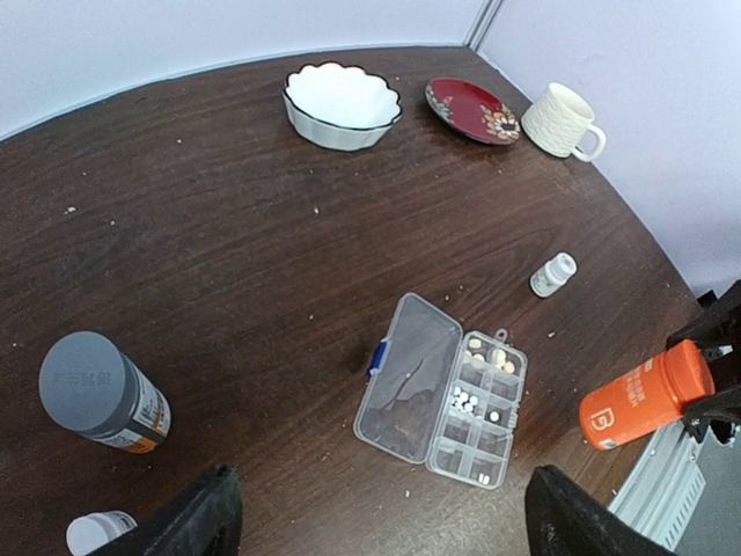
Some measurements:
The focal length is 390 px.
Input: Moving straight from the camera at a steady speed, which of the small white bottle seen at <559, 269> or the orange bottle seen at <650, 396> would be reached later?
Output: The small white bottle.
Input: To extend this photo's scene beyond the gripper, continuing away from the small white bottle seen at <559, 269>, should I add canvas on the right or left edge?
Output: Left.
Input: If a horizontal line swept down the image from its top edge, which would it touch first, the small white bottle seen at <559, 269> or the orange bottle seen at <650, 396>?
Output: The small white bottle.
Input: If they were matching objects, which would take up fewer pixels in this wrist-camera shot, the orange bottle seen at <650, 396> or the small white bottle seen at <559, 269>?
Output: The small white bottle.
